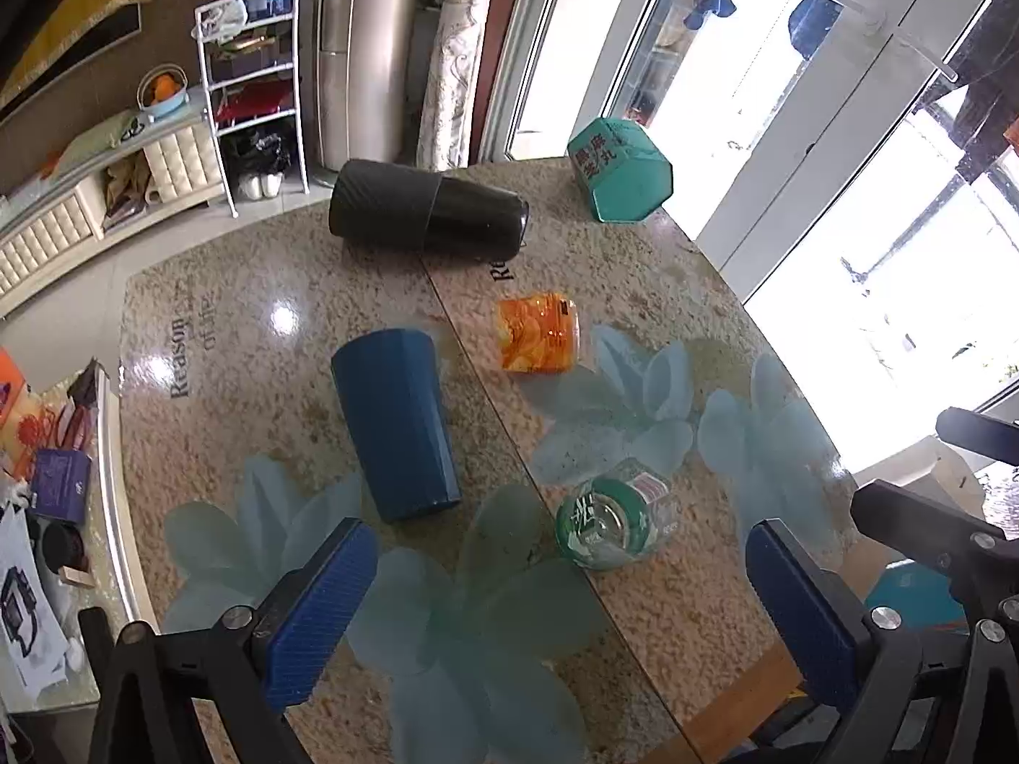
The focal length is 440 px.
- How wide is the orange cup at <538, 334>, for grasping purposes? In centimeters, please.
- The orange cup at <538, 334> has a width of 6.0 centimeters.
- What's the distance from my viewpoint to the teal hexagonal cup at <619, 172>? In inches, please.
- The camera is separated from the teal hexagonal cup at <619, 172> by 16.7 inches.
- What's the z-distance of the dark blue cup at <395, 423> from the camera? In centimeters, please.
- From the viewpoint of this photo, the dark blue cup at <395, 423> is 25.8 centimeters away.
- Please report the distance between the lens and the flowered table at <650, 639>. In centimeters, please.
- The distance from the camera to the flowered table at <650, 639> is 29.7 centimeters.
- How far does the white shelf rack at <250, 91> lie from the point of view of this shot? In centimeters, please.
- Seen from the camera, the white shelf rack at <250, 91> lies at a depth of 101.1 centimeters.
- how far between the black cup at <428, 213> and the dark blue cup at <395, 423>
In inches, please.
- A string stretched from the black cup at <428, 213> to the dark blue cup at <395, 423> would measure 7.6 inches.
